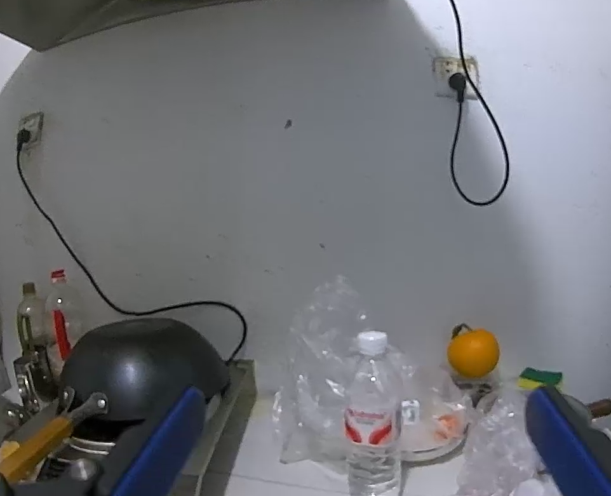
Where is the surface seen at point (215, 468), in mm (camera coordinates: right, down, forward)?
(-143, 318, 498)

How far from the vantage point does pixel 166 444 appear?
90 mm

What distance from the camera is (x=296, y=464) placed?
0.510 meters

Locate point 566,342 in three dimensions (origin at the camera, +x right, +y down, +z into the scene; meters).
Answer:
(0.572, 0.203, 0.700)

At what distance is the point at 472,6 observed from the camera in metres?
0.672

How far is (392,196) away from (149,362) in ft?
1.677

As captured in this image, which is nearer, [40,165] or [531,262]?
[531,262]

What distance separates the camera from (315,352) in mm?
483

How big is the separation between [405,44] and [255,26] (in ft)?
1.019

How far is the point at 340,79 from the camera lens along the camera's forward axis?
28.00 inches

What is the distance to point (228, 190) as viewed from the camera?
74.4 cm

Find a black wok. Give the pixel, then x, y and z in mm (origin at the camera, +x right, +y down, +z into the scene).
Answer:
(143, 364), at (-239, 162, 511)

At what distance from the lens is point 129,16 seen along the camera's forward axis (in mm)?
725

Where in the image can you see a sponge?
(541, 377)

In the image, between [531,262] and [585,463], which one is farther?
[531,262]

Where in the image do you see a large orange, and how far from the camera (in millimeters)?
[473, 352], 609 millimeters

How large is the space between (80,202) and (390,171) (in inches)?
26.54

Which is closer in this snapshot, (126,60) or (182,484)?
(182,484)

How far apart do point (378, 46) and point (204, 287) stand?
59.4 cm

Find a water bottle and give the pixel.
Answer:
[375,428]

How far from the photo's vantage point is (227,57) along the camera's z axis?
72.7cm
